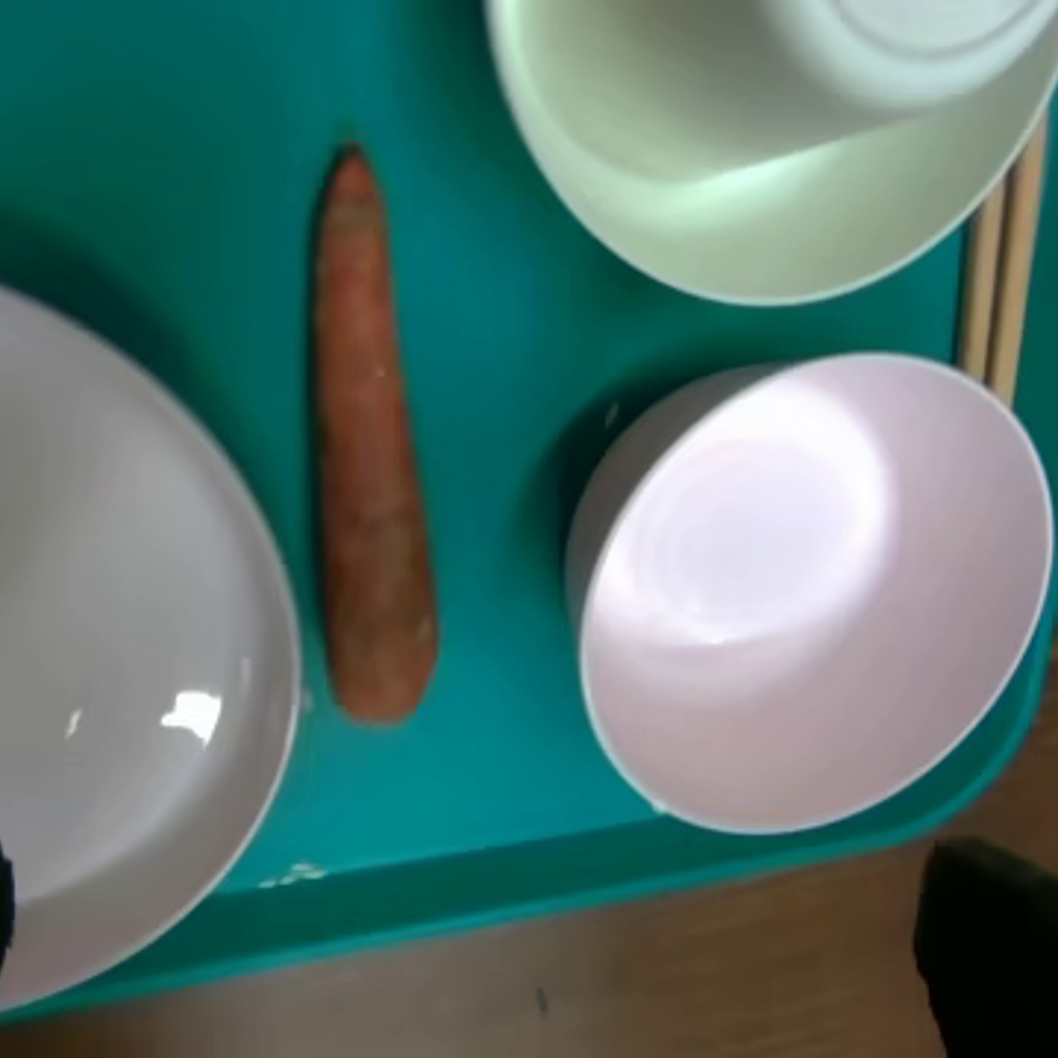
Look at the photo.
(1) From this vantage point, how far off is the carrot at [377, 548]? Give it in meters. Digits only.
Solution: 0.215
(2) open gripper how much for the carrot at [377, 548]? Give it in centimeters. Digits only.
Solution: 2.0
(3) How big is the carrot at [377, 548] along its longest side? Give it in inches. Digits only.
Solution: 5.1
